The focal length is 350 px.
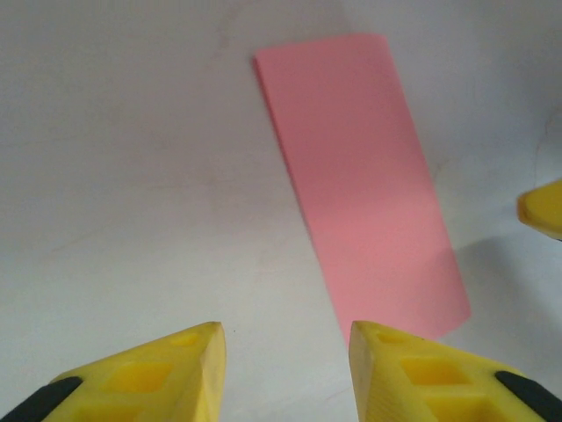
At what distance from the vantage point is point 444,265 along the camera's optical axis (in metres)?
0.23

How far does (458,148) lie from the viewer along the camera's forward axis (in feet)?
0.83

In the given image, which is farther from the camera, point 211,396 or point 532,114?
point 532,114

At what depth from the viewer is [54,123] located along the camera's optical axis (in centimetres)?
15.3

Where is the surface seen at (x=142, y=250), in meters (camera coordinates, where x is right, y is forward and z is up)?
(-0.065, 0.160, -0.018)

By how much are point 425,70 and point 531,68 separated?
132 millimetres

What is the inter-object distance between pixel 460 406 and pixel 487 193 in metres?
0.24

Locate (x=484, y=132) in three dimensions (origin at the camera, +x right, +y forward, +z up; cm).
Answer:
(15.8, 26.7, 6.1)

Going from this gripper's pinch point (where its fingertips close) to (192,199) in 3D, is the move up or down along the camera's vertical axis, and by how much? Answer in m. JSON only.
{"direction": "up", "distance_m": 0.041}

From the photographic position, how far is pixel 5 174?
14.3 cm

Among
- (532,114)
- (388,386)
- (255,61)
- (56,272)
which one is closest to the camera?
(388,386)

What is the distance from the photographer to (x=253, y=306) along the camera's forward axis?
0.18m

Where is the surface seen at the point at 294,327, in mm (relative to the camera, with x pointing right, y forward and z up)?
(7, 185, -63)

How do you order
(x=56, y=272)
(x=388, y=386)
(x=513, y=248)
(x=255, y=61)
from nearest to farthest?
1. (x=388, y=386)
2. (x=56, y=272)
3. (x=255, y=61)
4. (x=513, y=248)

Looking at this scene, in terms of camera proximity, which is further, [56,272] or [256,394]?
[256,394]

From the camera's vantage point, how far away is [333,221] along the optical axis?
0.665 feet

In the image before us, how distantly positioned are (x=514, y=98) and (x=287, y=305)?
10.32 inches

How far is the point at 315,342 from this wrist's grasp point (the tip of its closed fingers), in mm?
104

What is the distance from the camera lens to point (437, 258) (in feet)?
0.76

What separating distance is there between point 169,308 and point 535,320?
271 mm

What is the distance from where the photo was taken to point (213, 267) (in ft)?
0.56

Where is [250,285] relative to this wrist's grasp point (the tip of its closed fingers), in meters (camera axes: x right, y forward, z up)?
(-0.017, 0.085, -0.004)

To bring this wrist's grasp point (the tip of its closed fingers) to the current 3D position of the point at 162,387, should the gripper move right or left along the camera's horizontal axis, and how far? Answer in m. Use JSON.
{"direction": "left", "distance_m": 0.023}

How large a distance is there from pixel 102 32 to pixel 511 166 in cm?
29.7

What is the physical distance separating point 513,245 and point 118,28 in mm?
300

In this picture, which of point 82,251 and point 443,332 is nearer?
point 82,251

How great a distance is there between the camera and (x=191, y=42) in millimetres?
183
